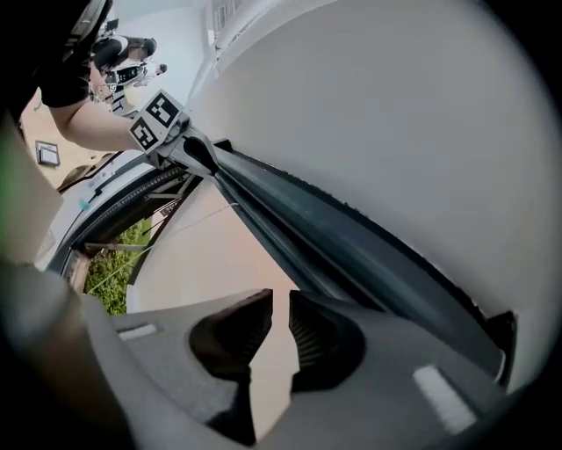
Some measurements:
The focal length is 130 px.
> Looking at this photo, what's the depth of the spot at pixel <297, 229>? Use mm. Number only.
147
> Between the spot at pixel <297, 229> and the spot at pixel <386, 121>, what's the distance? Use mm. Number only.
163
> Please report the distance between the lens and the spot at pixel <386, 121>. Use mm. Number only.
102
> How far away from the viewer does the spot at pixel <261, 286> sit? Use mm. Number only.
246
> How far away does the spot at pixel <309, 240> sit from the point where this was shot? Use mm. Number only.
137
